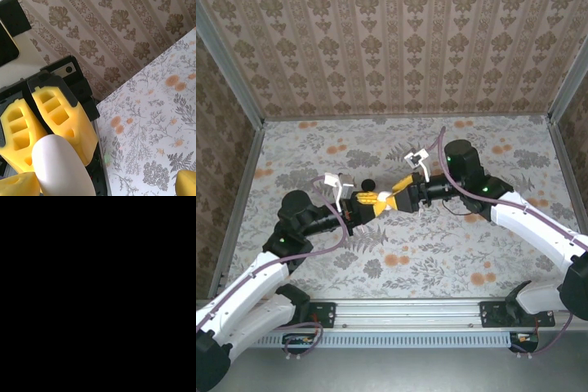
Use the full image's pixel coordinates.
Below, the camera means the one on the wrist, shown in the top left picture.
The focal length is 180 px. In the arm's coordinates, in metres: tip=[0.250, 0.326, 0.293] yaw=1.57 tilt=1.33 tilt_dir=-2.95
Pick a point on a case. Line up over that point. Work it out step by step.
Case: pixel (62, 178)
Going straight down, the gripper lands at: (108, 179)
Gap right in the image: about -0.006 m
Gap up in the image: about -0.006 m
Image right, in the arm's axes = (cos(yaw), sin(yaw)) = (cos(1.57), sin(1.57)) = (0.001, 1.000)
Image up, in the arm's axes = (-sin(yaw), cos(yaw)) = (-1.000, 0.001)
Move = gap right * image right + gap up * image up = -0.006 * (0.001, 1.000) + (-0.006) * (-1.000, 0.001) = (0.006, -0.006) m
New position = tip + move = (0.250, 0.326) + (0.006, -0.006) = (0.256, 0.320) m
Distance to move = sqrt(0.006^2 + (-0.006)^2) = 0.008 m
Already lined up (within 0.02 m)? 0.008 < 0.02, so yes
